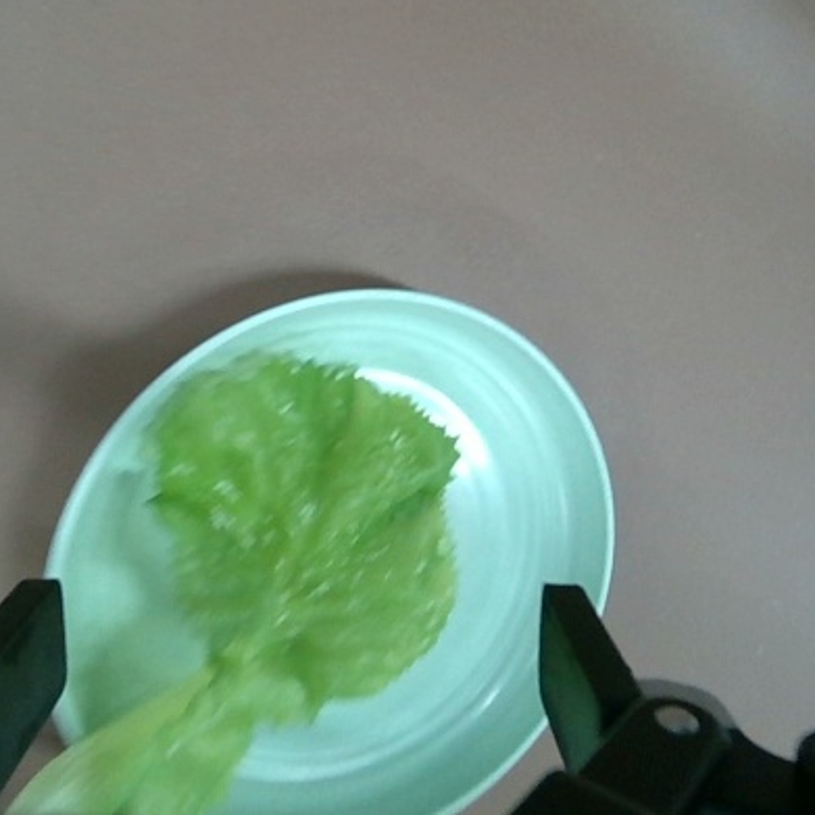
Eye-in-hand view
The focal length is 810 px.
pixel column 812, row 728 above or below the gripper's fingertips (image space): below
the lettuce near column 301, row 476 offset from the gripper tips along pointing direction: 10.0 cm
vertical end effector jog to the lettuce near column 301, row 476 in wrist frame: 0.4 cm up
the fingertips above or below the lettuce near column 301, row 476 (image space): below
